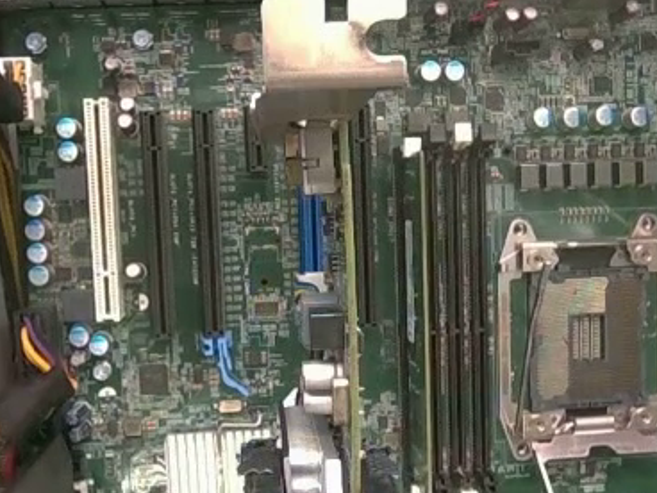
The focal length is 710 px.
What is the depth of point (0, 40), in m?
0.27
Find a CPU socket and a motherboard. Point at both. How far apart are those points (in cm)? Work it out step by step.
CPU socket: at (588, 302), depth ≈ 29.5 cm
Motherboard: at (588, 120), depth ≈ 29.0 cm
Difference in the image plane ≈ 7.6 cm
Depth difference = 29.5 − 29.0 = 0.5 cm
Straight-line distance = √(difference in the image plane² + depth difference²) = √(7.6² + 0.5²) = 7.6 cm
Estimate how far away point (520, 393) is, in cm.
28.4
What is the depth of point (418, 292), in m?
0.29
